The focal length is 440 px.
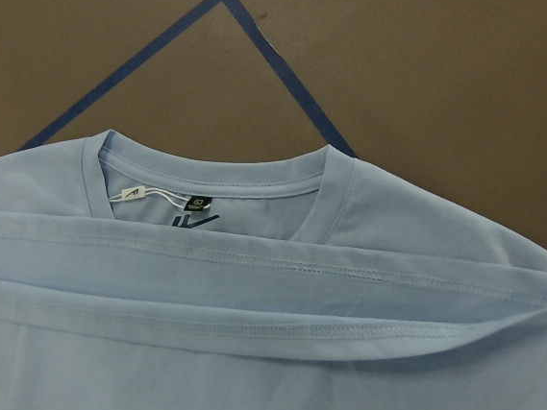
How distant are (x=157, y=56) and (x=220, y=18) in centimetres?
5.4

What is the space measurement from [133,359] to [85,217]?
4.21 inches

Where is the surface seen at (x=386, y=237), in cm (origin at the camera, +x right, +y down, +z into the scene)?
(6.6, 1.9, 26.2)

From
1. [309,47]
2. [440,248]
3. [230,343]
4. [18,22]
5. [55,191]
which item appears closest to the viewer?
[440,248]

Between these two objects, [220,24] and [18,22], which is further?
[18,22]

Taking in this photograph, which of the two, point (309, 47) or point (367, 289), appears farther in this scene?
point (309, 47)

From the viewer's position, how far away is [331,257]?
0.268m

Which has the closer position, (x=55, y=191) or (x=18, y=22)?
(x=55, y=191)

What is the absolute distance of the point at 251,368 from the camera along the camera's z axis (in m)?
0.276

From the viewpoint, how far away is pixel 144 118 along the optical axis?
1.057 feet

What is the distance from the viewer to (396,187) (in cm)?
26.1

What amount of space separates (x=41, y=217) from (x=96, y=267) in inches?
2.41

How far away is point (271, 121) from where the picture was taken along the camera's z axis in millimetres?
299

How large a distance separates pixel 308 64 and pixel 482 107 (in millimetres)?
112

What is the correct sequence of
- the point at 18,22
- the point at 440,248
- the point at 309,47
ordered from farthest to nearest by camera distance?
the point at 18,22 > the point at 309,47 > the point at 440,248

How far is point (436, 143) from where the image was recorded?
27.2 cm

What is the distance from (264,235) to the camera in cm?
28.5

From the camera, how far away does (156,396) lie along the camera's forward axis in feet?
0.936

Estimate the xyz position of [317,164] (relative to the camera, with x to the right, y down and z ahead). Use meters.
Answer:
(0.028, -0.025, 0.281)

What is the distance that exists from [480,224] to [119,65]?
0.272 metres

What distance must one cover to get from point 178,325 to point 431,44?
9.57 inches

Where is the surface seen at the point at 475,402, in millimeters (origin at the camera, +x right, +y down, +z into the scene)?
(107, 106, 238)

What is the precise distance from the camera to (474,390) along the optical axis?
0.239 meters
